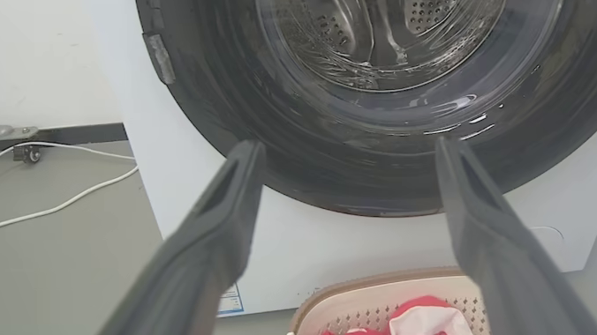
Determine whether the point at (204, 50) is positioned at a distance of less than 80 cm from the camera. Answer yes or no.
Yes
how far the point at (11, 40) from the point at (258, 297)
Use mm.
835 mm
